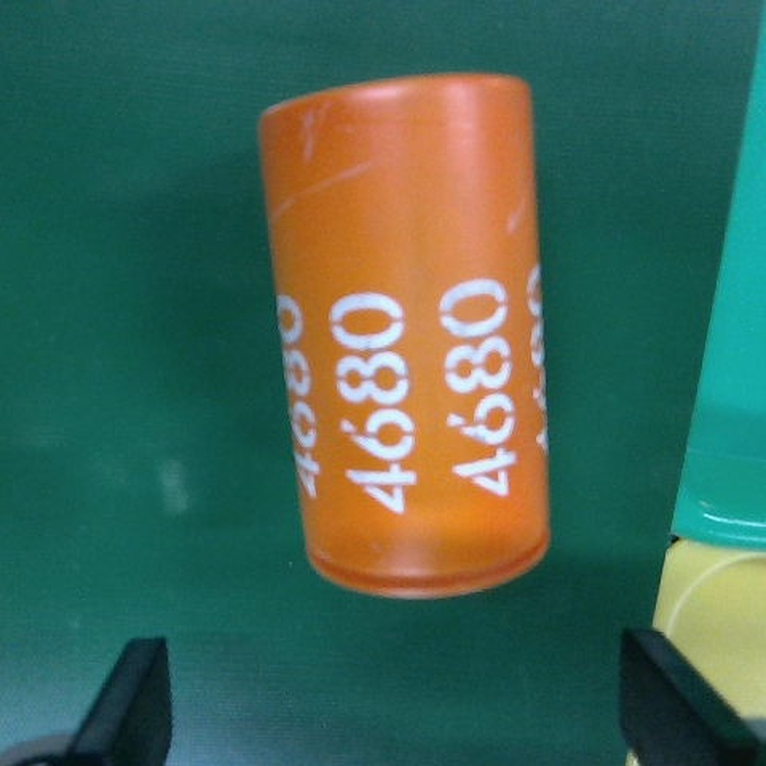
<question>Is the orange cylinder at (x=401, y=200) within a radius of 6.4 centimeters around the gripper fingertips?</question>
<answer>No</answer>
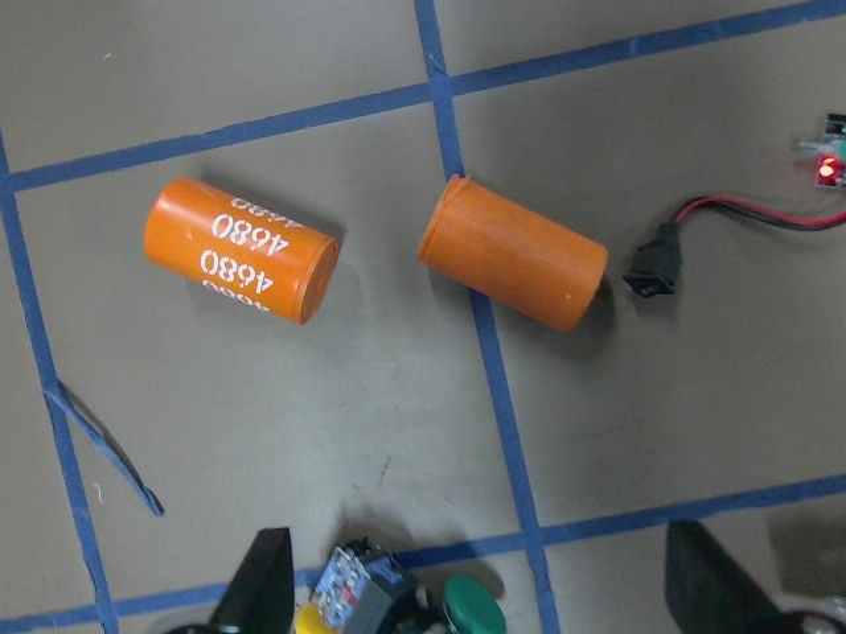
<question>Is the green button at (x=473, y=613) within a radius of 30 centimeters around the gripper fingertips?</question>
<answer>Yes</answer>
